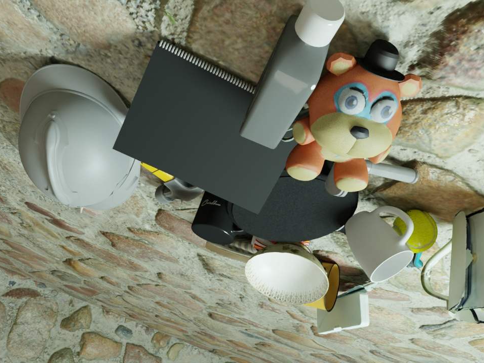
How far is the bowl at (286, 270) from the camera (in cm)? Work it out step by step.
Opposite edges: (244, 273), (326, 273)
Actual size across the view ≈ 14.3 cm
Apparent size = 326 − 244 = 82 px
Focal length ≈ 460 px
Distance = focal length × actual size / apparent size = 460 × 14.3 / 82 = 80.2 cm
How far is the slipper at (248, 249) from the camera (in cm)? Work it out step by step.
Opposite edges: (205, 243), (334, 264)
Actual size across the view ≈ 26.5 cm
Apparent size = √((334 − 205)² + (264 − 243)²) = 131 px
Distance = focal length × actual size / apparent size = 460 × 26.5 / 131 = 93.1 cm
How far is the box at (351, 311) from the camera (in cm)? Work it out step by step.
Opposite edges: (318, 332), (379, 282)
Actual size across the view ≈ 17.2 cm
Apparent size = √((379 − 318)² + (332 − 282)²) = 79 px
Distance = focal length × actual size / apparent size = 460 × 17.2 / 79 = 100.2 cm
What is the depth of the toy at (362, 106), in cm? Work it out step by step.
Opposite edges: (383, 39), (308, 180)
Actual size across the view ≈ 17.1 cm
Apparent size = √((383 − 308)² + (180 − 39)²) = 160 px
Distance = focal length × actual size / apparent size = 460 × 17.1 / 160 = 49.2 cm
